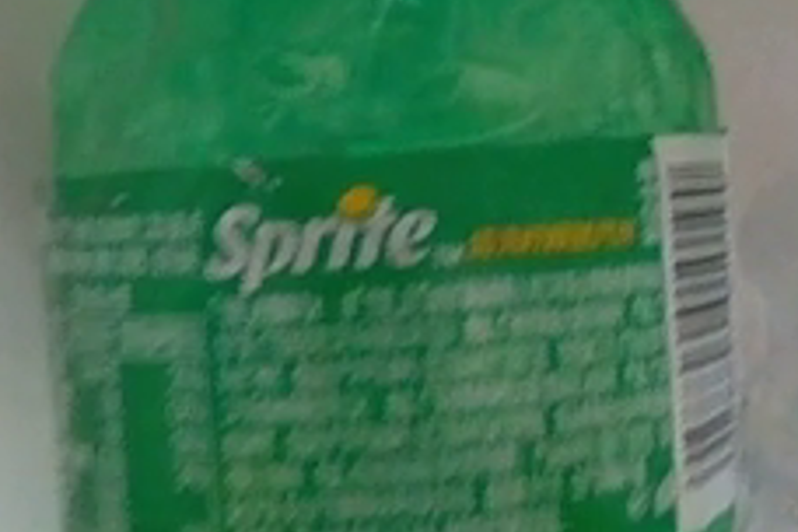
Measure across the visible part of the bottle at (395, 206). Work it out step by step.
Physical size: about 5.4 cm
Edge pixels: (55, 221), (723, 193)
Apparent size = sqrt((723 - 55)^2 + (221 - 193)^2) = 669 px
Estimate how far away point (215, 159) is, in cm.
9.9
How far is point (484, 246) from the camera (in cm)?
9.8
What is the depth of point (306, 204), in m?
0.097
